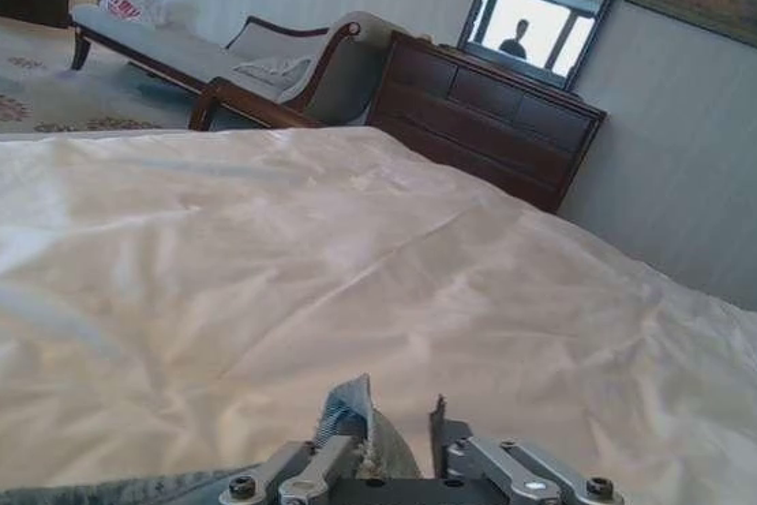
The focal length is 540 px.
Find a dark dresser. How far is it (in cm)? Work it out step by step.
Pixel: (520, 134)
Opposite edges: (385, 75), (580, 162)
Size in the image = sqrt((580 - 385)^2 + (162 - 75)^2) = 214 px
Actual size: about 110.3 cm
Distance = focal length * actual size / size in the image = 540 * 110.3 / 214 = 278.3 cm
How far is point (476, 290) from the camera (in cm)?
72.7
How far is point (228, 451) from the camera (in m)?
0.36
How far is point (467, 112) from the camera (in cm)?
270.9
